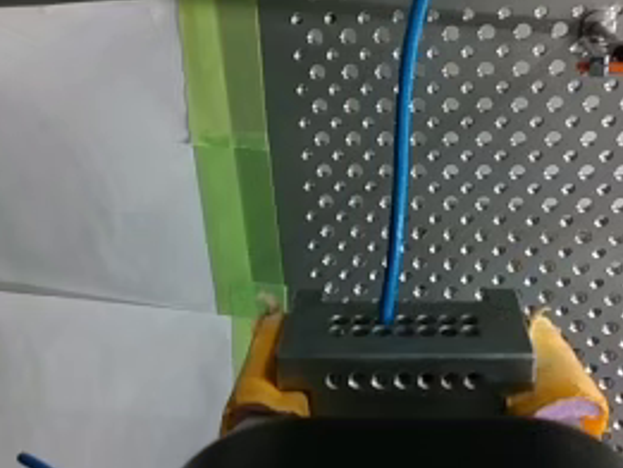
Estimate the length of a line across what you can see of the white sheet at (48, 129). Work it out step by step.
Real size ≈ 19.9 cm
Endpoints: (48, 8), (48, 292)
Size in pixels = 292 - 8 = 284 px
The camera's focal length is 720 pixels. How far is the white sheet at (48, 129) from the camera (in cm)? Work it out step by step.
Depth = focal length × real size / size in pixels = 720 × 19.9 / 284 = 50.5 cm
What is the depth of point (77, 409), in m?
0.561
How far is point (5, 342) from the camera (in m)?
0.546
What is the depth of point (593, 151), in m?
0.418
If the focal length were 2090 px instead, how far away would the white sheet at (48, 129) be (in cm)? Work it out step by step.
Depth = focal length × real size / size in pixels = 2090 × 19.9 / 284 = 146.4 cm
